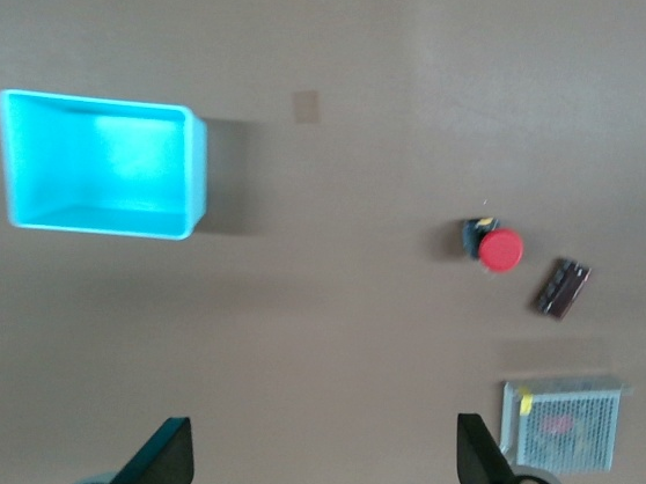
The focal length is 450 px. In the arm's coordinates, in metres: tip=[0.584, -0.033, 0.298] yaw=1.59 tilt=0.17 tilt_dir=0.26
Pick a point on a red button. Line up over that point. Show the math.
Red button: pixel (503, 246)
Spot straight below the gripper: (332, 244)
Gap right in the picture ≈ 0.148 m
Gap up in the picture ≈ 0.010 m
Picture right, in the arm's axes = (cos(yaw), sin(yaw)) = (cos(1.59), sin(1.59)) = (-0.019, 1.000)
Picture up, in the arm's axes = (-sin(yaw), cos(yaw)) = (-1.000, -0.019)
Move = gap right × picture right + gap up × picture up = 0.148 × (-0.019, 1.000) + 0.010 × (-1.000, -0.019) = (-0.013, 0.148) m
Goal = tip + move = (0.584, -0.033) + (-0.013, 0.148) = (0.571, 0.115) m
Length of the move = √((-0.013)² + 0.148²) = 0.149 m
Already lined up (within 0.02 m)? 0.149 ≥ 0.02, so no
